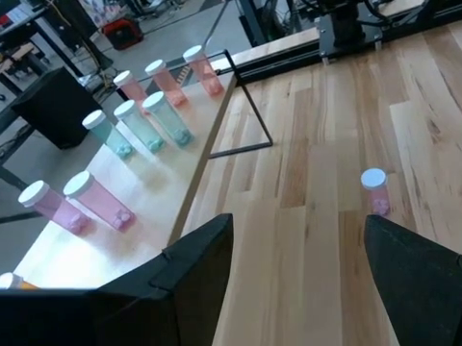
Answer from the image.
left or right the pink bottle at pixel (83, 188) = left
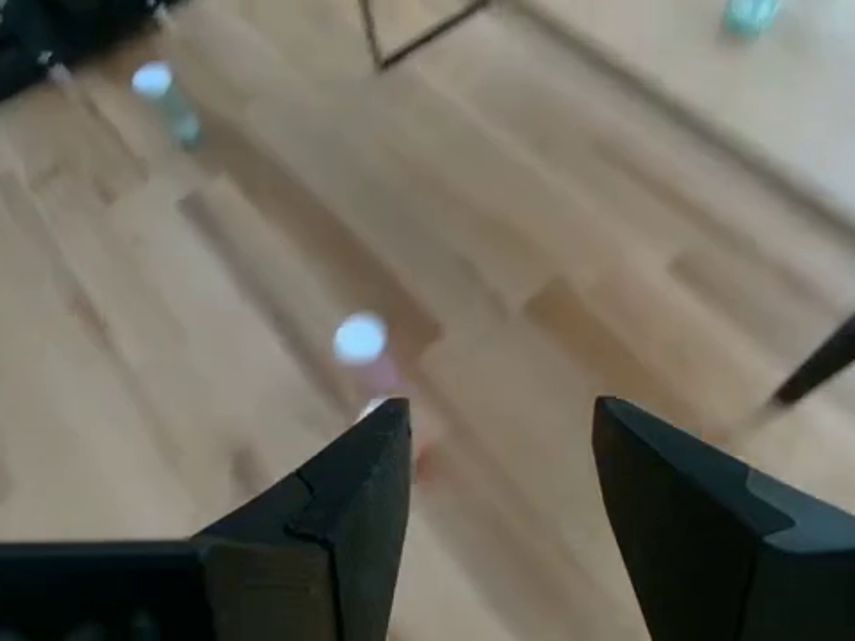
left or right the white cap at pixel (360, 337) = left
